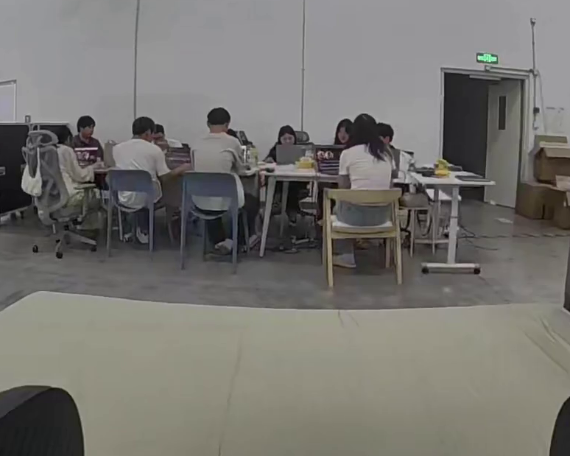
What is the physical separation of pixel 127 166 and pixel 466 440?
3.337 m

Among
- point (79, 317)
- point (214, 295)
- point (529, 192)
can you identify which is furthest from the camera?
point (529, 192)

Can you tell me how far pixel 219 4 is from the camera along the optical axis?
18.239ft

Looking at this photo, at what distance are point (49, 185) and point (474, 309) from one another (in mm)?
3502

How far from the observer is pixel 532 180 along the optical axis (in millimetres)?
5630

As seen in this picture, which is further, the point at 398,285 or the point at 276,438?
the point at 398,285

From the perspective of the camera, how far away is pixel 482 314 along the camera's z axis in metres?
1.279

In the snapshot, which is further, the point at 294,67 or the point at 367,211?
the point at 294,67

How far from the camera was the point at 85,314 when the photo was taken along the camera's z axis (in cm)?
130.6

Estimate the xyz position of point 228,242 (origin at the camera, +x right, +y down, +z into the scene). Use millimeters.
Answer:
(-504, 134, 3724)

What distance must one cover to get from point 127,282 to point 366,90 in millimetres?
4308

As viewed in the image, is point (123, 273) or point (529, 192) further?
point (529, 192)

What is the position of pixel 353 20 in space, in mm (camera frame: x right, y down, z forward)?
(955, -3007, 5507)

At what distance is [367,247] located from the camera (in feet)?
13.332

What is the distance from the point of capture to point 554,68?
5.442 meters

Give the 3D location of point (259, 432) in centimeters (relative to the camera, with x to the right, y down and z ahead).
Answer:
(-5.6, 41.1, 78.2)

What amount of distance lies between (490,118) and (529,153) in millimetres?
1041

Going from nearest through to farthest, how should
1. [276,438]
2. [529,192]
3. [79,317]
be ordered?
1. [276,438]
2. [79,317]
3. [529,192]

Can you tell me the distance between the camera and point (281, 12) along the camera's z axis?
5.541m

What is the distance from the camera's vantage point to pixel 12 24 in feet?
18.873

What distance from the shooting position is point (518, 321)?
119.1cm

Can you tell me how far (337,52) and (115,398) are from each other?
5.692m

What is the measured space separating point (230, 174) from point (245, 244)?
89.2 centimetres
